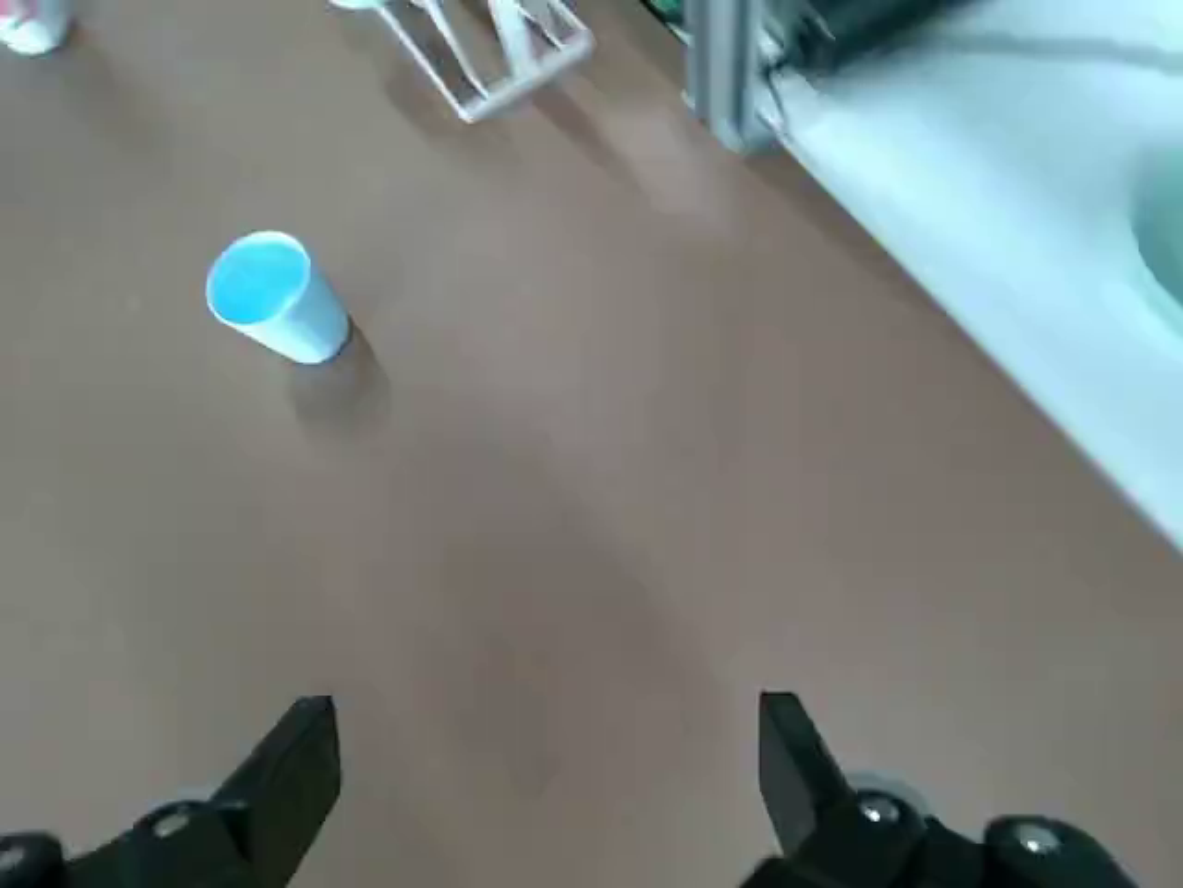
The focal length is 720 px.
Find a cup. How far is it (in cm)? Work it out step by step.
Pixel: (268, 291)
Endpoints: (258, 342), (306, 252)
Apparent size = √((306 − 258)² + (342 − 252)²) = 102 px
True size ≈ 7.4 cm
Distance from the camera = focal length × true size ÷ apparent size = 720 × 7.4 ÷ 102 = 52.2 cm
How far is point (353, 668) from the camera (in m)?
0.48
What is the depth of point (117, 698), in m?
0.50
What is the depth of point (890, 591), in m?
0.45
